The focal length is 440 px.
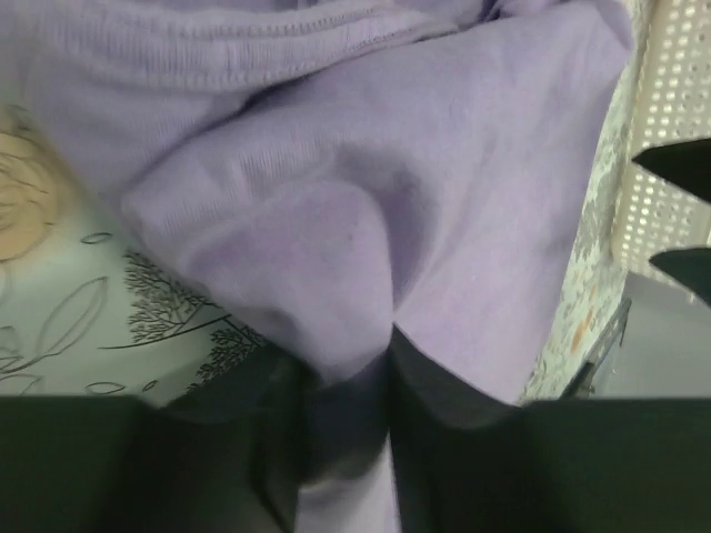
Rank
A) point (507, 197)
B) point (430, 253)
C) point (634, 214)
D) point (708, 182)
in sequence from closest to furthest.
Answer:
point (430, 253) < point (507, 197) < point (708, 182) < point (634, 214)

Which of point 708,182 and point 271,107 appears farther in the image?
point 708,182

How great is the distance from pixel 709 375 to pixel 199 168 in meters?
0.854

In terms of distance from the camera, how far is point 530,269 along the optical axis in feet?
0.742

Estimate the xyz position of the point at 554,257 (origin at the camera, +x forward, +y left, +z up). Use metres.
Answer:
(0.240, -0.115, 0.007)

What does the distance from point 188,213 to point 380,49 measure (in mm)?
71

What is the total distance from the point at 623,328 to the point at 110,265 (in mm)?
824

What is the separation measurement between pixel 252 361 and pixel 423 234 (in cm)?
6.2

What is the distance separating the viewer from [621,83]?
1.238 ft

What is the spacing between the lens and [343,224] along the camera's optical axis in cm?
11.0

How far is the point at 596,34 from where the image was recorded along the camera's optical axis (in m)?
0.174

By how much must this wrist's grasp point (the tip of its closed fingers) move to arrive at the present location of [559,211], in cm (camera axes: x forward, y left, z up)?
(7.3, -11.0, 4.8)

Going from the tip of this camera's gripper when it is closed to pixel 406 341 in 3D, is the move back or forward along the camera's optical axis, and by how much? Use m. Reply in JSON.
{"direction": "back", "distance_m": 0.034}

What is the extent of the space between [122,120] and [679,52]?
0.482 metres

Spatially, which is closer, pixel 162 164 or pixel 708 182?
pixel 162 164

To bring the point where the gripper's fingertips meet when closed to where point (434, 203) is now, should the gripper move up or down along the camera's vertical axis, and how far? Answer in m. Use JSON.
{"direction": "up", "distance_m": 0.038}

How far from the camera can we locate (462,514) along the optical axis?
0.053m

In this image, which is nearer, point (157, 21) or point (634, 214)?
point (157, 21)

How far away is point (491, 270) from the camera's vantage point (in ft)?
0.647

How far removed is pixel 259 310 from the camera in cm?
10.2

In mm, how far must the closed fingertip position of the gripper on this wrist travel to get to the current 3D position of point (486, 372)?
115

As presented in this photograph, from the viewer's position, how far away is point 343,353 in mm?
110

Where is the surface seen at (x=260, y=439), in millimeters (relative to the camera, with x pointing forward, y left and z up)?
(63, 12, -24)

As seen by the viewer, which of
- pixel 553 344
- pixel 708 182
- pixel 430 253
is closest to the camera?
pixel 430 253

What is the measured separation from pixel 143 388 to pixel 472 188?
0.122 metres

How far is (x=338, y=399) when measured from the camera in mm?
114

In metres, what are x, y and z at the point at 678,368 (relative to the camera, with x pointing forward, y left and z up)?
(0.697, -0.537, -0.158)
